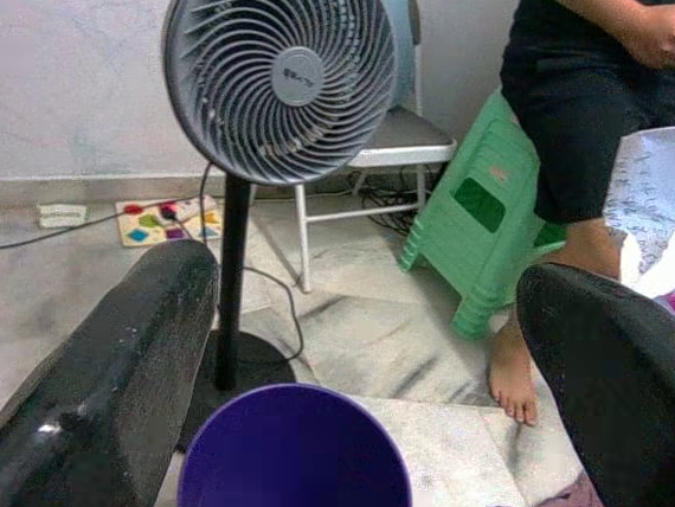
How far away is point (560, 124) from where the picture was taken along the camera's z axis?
91.0 cm

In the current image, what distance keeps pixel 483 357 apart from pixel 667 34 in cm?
76.3

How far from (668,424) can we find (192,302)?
72mm

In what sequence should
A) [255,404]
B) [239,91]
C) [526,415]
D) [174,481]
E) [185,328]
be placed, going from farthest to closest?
[526,415] > [174,481] > [255,404] > [239,91] > [185,328]

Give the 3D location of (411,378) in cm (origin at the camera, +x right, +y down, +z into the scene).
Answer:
(16.6, 28.1, 108.6)

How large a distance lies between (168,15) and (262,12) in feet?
0.298

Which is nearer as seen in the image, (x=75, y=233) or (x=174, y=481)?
(x=174, y=481)

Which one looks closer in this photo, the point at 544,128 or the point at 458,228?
the point at 544,128

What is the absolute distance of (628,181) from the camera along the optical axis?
0.694ft

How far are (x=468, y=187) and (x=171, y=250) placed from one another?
1.178m

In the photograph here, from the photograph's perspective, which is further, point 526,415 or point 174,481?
point 526,415

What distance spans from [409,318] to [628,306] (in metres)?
1.181

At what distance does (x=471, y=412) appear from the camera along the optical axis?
1.051 metres

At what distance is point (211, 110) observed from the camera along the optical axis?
505mm

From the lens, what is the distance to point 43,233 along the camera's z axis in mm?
1192

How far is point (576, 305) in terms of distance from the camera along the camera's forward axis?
8.3 cm

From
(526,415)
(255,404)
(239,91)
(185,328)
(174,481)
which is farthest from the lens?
(526,415)

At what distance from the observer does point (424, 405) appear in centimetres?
103.6

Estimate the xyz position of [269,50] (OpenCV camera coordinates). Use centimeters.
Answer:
(-7.2, -21.4, 50.4)

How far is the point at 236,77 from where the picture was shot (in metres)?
0.498

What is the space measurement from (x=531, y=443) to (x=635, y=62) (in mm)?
788

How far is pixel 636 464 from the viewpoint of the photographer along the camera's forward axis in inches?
2.65

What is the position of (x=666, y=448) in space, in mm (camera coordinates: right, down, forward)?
(42, 25, 62)
